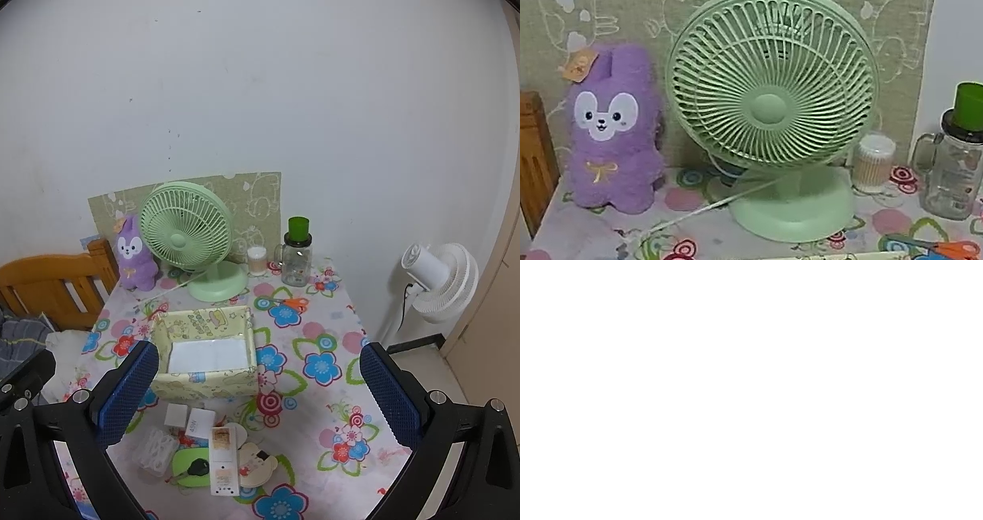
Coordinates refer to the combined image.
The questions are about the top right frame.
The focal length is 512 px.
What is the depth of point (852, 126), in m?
0.509
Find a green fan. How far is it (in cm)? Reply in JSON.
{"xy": [772, 104], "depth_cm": 48.3}
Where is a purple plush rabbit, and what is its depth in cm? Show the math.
Location: (612, 141)
Endpoints: (613, 43), (615, 209)
Span in pixels = √((615 − 613)² + (209 − 43)²) = 166 px
Real span ≈ 22.8 cm
Distance from the camera = focal length × real span / span in pixels = 512 × 22.8 / 166 = 70.3 cm
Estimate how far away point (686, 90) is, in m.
0.513
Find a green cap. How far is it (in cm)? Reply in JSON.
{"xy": [974, 107], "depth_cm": 57.3}
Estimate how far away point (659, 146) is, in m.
0.769
